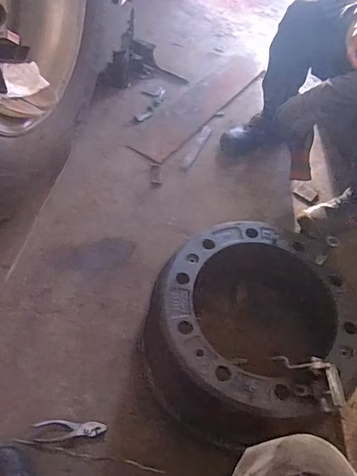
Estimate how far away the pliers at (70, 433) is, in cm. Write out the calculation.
Edges: (33, 427), (107, 425)
Real span across the line of sight: about 15.9 cm
Span in pixels = sqrt((107 - 33)^2 + (427 - 425)^2) = 74 px
Focal length: about 400 px
Depth = focal length * real span / span in pixels = 400 * 15.9 / 74 = 85.9 cm
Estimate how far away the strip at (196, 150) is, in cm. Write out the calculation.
Edges: (209, 126), (182, 170)
Real span across the line of sight: about 18.6 cm
Span in pixels = sqrt((209 - 182)^2 + (170 - 126)^2) = 52 px
Depth = focal length * real span / span in pixels = 400 * 18.6 / 52 = 143.1 cm
